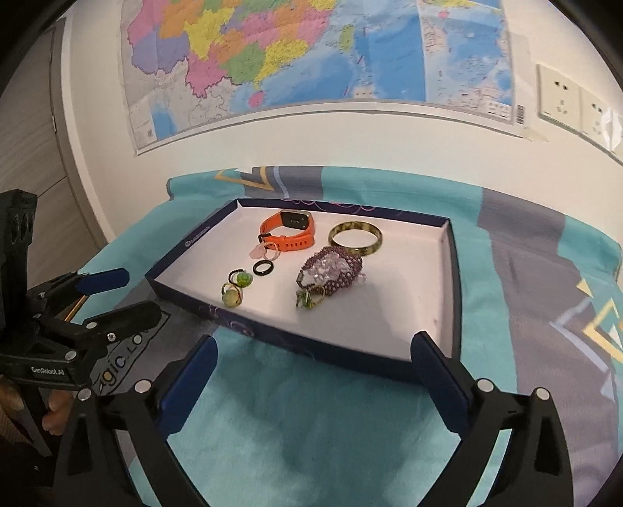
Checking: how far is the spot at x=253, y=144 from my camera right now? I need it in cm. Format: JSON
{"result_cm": 39.4}
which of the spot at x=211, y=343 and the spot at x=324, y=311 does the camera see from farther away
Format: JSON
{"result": "spot at x=324, y=311"}
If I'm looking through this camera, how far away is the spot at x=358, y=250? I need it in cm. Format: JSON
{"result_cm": 24.3}
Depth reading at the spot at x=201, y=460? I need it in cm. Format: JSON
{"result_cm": 10.8}
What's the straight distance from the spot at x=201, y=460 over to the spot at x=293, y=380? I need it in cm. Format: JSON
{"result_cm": 9.1}
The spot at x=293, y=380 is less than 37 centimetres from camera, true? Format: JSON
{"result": true}
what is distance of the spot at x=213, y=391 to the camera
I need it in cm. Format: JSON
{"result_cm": 15.0}
